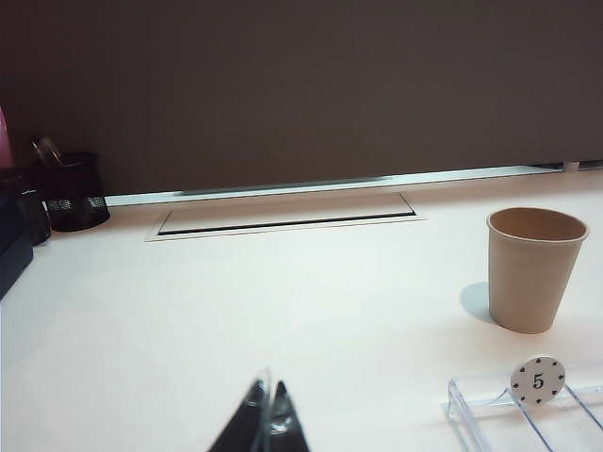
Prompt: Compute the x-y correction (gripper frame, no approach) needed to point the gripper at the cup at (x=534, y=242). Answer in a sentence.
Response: To center the cup at (x=534, y=242) on the tool axis, the gripper moves 6.9 in to the right and 3.4 in down.

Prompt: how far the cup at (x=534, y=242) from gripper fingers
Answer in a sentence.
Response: The Euclidean distance from the gripper fingertips to the cup at (x=534, y=242) is 11.3 in.

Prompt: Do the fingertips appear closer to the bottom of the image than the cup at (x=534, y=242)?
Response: Yes.

